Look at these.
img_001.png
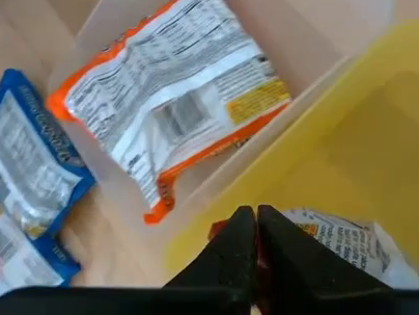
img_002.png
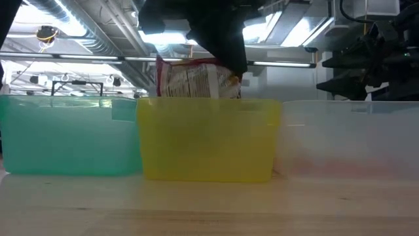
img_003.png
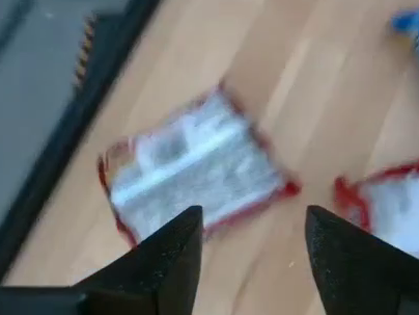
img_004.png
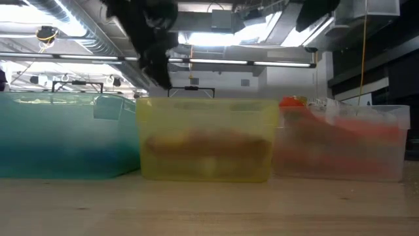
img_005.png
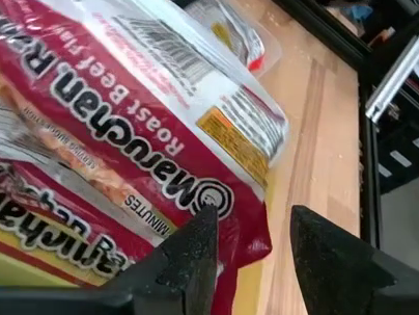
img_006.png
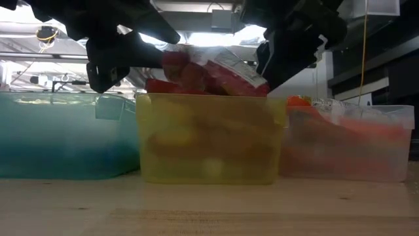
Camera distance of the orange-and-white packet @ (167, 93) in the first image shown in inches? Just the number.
8
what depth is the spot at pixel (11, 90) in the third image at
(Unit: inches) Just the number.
59
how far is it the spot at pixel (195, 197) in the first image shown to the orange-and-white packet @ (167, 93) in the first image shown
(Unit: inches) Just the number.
4
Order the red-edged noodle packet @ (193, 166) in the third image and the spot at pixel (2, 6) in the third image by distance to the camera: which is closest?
red-edged noodle packet @ (193, 166) in the third image
